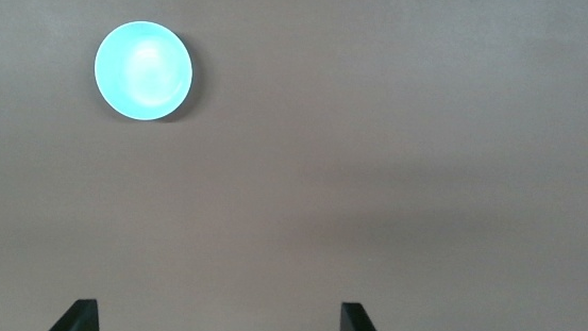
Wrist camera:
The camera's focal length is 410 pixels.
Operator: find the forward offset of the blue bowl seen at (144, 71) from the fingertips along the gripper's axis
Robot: Around 40.0 centimetres forward.
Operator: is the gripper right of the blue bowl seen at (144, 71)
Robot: Yes.
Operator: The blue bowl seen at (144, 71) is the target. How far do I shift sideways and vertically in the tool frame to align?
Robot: Move the gripper 12.6 centimetres left and 13.3 centimetres up.
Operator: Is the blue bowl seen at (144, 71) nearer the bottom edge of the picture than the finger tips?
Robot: No.
